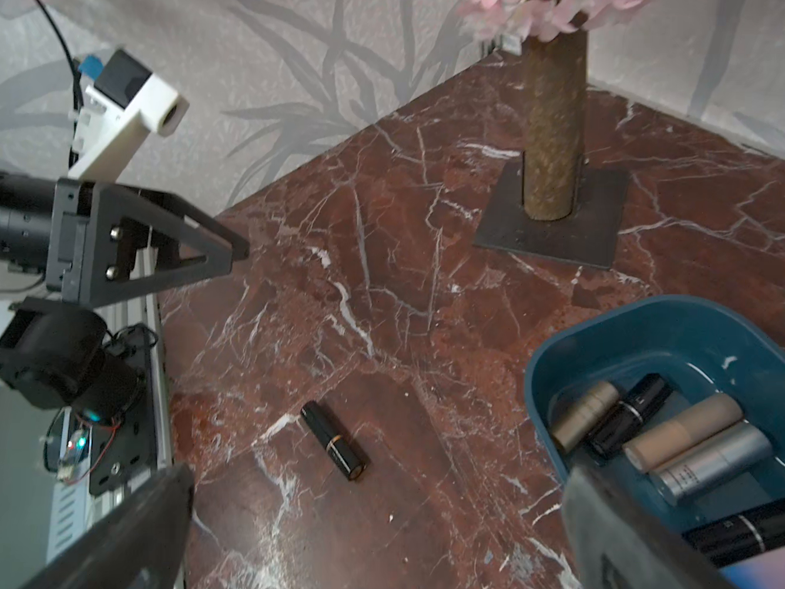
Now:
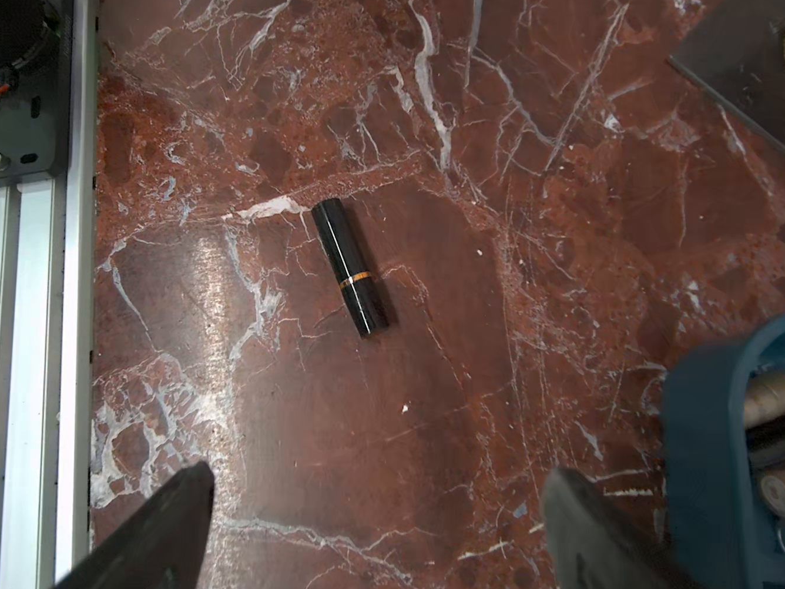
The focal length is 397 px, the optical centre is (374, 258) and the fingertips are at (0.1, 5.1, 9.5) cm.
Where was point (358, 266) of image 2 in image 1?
[335, 434]
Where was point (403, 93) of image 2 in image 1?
[338, 326]
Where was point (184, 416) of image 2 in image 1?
out of view
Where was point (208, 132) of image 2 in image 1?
[234, 398]
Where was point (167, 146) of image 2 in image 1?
[213, 416]
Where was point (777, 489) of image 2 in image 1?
[631, 456]
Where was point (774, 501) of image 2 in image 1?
[636, 464]
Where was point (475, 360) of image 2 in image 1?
[424, 463]
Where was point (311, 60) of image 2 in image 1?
[284, 332]
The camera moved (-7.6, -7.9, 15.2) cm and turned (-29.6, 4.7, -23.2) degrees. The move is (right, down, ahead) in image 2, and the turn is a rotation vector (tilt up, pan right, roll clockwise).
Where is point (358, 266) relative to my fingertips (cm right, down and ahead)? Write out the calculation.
Same point in image 1: (335, 434)
Lens distortion: small
Corrected for the turn = (335, 434) rotated by (29.6, -4.7, 23.2) degrees = (283, 191)
Parallax in x = 283 - 358 = -75 px
Pixels from centre = 283 - 374 = -91 px
Depth = (focal length × move right - pixels from centre × move ahead) / parallax = (397 × (-7.6) - (-91) × 15.2) / (-75) = (-3017.2 - (-1383.2)) / (-75) = -1634 / (-75) = 21.8 cm
Right of the camera = (x - centre x) × depth / focal length = (358 - 374) × 21.8 / 397 = -0.9 cm
Down from the camera = (y - centre y) × depth / focal length = (266 - 258) × 21.8 / 397 = 0.4 cm
Offset = (right, down, depth) - fingertips = (-0.9, 0.4, 21.8) - (0.1, 5.1, 9.5) = (-1.0, -4.7, 12.3) cm
Between the fingers? no
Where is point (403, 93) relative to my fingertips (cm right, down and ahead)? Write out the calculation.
Same point in image 1: (338, 326)
Lens distortion: small
Corrected for the turn = (338, 326) rotated by (29.6, -4.7, 23.2) degrees = (320, 91)
Parallax in x = 320 - 403 = -83 px
Pixels from centre = 320 - 374 = -54 px
Depth = (focal length × move right - pixels from centre × move ahead) / parallax = (397 × (-7.6) - (-54) × 15.2) / (-83) = (-3017.2 - (-820.8)) / (-83) = -2196.4 / (-83) = 26.5 cm
Right of the camera ≈ 1.9 cm
Down from the camera ≈ -10.3 cm
Offset = (right, down, depth) - fingertips = (1.9, -10.3, 26.5) - (0.1, 5.1, 9.5) = (1.8, -15.4, 17.0) cm
Between the fingers? no
